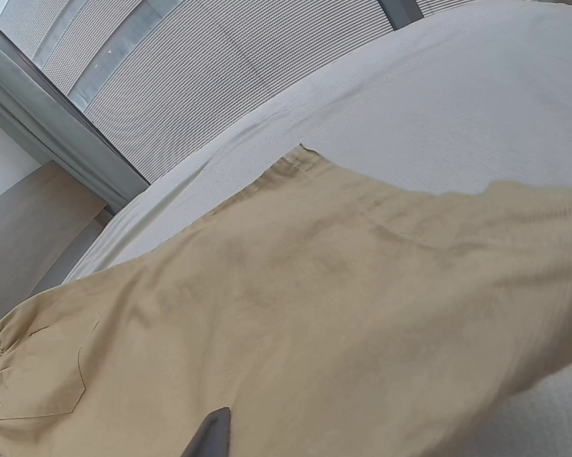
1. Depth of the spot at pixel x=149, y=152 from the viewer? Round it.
47 in
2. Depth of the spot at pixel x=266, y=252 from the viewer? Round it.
5 in
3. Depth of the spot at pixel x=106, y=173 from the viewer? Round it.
41 in
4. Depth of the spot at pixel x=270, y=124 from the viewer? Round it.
18 in
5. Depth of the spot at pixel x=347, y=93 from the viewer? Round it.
14 in
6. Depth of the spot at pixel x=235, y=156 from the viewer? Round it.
17 in
